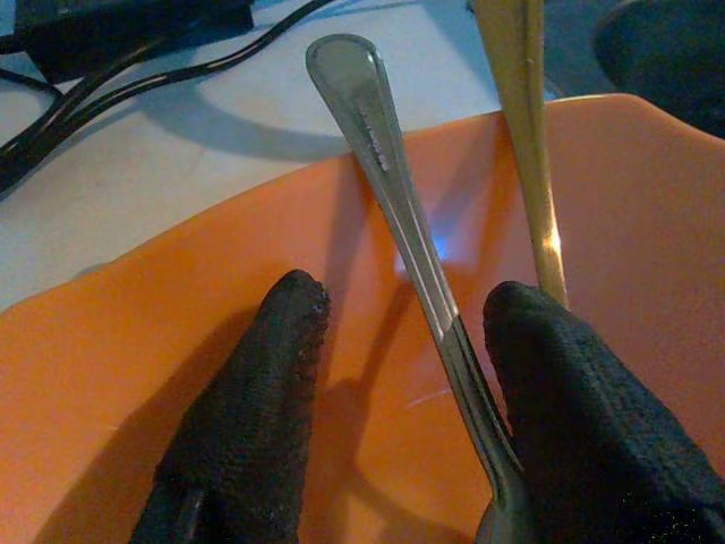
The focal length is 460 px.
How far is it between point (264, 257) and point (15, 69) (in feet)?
0.865

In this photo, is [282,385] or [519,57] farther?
[519,57]

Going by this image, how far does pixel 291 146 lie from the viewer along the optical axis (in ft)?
0.747

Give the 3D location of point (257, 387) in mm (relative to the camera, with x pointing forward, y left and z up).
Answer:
(67, 16, -16)

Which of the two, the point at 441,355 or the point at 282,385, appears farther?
the point at 441,355

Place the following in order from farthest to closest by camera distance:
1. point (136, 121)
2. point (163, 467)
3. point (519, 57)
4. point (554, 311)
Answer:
point (136, 121) → point (519, 57) → point (554, 311) → point (163, 467)

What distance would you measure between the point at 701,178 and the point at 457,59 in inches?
7.54

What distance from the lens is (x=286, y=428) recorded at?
2.65 inches

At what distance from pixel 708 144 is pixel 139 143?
0.773 ft

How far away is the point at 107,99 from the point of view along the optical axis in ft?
0.809

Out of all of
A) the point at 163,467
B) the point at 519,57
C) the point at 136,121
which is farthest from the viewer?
the point at 136,121

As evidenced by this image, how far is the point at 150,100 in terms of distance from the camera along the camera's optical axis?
9.92 inches

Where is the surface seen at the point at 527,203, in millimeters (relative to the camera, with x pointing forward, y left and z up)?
(116, -40, 18)

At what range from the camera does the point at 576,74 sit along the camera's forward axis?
0.891ft

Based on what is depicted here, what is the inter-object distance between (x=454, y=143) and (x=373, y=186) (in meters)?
0.028

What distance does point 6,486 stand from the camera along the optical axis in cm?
7.9

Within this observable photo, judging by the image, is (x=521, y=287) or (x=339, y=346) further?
(x=339, y=346)

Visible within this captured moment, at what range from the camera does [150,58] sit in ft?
0.884

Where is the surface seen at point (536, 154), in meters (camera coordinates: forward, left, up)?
(0.112, -0.041, 0.030)

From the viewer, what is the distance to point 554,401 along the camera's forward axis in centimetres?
7.0

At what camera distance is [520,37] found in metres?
0.104

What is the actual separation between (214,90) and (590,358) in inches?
9.91

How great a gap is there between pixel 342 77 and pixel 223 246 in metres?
0.051
